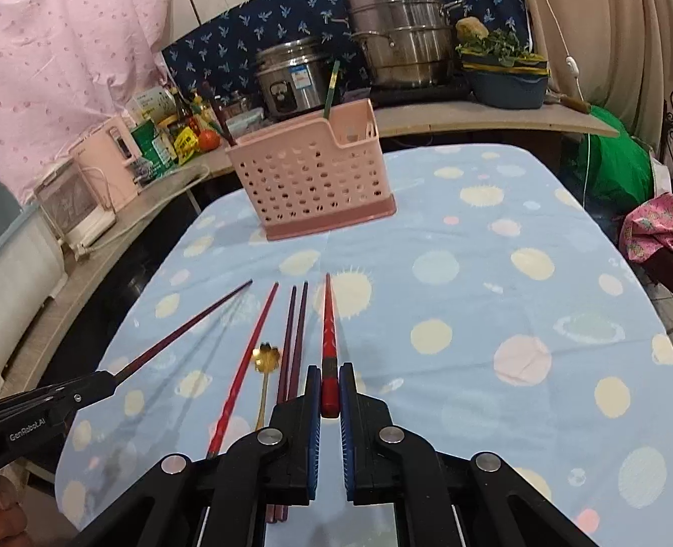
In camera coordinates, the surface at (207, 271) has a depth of 0.426 metres.
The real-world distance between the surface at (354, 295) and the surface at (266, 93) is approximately 0.843 metres.
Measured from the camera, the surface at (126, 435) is 0.242 metres away.
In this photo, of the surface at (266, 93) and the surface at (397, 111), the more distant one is the surface at (266, 93).
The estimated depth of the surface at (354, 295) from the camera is 0.306 metres.
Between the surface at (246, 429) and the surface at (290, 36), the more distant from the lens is the surface at (290, 36).
